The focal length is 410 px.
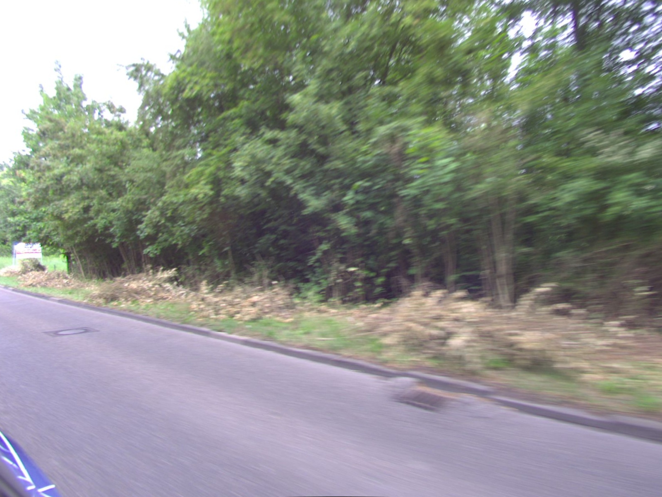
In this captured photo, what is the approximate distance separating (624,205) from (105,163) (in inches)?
669

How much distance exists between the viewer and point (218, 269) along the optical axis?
12.2m

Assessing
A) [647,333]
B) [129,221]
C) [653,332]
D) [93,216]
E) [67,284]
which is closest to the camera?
[647,333]

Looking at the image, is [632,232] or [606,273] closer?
[632,232]

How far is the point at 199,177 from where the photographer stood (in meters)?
9.75

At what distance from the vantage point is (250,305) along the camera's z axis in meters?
8.06

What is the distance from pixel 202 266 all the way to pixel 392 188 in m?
8.75

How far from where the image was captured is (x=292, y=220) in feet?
40.8

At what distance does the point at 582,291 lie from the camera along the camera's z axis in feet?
23.0

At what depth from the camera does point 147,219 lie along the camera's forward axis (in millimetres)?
13516

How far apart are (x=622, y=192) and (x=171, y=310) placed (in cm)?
888

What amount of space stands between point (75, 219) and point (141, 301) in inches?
323

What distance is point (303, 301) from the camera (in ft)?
28.3

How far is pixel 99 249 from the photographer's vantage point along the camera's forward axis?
21.5 meters

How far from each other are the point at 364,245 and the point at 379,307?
77.9 inches

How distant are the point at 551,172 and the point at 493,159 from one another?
5.74ft

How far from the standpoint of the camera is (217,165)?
9.68 m

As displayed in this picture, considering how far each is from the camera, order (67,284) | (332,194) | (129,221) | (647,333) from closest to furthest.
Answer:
(647,333) < (332,194) < (129,221) < (67,284)

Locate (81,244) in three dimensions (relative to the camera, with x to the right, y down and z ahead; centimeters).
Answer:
(-1292, -20, 2166)

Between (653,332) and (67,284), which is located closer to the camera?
(653,332)

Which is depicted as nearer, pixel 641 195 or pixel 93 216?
pixel 641 195

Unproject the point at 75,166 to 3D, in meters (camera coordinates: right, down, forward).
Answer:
(-10.26, -3.20, 16.82)

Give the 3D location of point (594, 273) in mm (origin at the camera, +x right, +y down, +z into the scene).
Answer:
(4269, 393, 6585)
